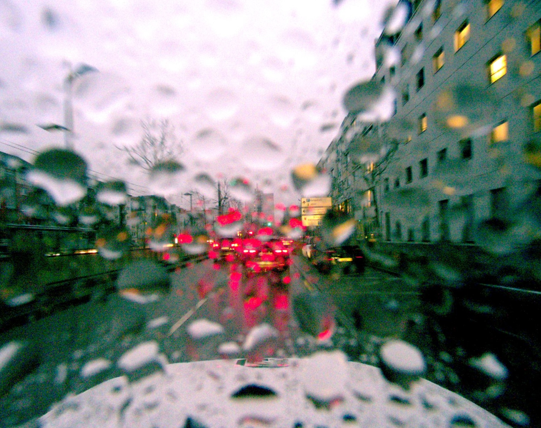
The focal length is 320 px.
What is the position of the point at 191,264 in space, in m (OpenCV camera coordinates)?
(-4.71, 2.94, 18.47)

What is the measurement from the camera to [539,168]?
592 inches

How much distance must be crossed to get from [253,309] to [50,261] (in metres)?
6.28

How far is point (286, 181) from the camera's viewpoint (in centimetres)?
2861

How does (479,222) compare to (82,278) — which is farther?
(479,222)

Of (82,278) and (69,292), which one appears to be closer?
(69,292)

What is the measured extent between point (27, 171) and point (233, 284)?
58363 millimetres

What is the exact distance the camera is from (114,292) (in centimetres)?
915

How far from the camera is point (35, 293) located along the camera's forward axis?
7.01 meters

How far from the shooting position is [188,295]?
8403 millimetres

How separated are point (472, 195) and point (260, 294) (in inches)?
630

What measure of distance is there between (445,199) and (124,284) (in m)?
21.3

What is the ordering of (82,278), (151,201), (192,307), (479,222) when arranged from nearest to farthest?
(192,307)
(82,278)
(151,201)
(479,222)

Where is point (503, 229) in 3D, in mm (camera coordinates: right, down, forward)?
(12398, 837, 17597)

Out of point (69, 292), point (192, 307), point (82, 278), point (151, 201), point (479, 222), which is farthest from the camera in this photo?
point (479, 222)

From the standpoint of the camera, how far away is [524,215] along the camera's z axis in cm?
1582

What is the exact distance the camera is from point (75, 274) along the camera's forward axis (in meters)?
8.66

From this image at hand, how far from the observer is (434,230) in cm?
2426

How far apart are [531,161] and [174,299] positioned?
55.6 feet

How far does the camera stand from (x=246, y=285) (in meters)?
11.1

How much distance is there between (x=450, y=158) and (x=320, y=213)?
10.6 meters

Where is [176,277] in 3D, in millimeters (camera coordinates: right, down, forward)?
(-3755, 2493, 12296)

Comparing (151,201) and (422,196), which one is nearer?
(151,201)
